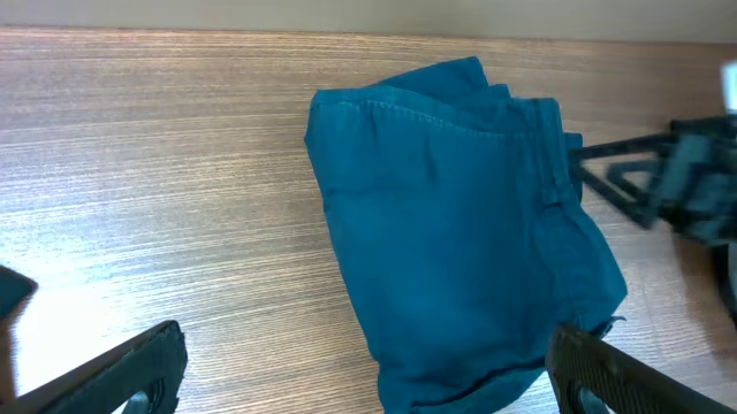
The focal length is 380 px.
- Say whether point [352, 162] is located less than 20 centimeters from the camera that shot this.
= no
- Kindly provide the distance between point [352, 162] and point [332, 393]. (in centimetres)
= 18.9
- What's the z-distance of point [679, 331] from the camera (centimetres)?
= 38.3
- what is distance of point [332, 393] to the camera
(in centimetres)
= 29.9
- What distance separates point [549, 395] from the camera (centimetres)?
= 33.5
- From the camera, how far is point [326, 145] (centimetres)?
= 30.7
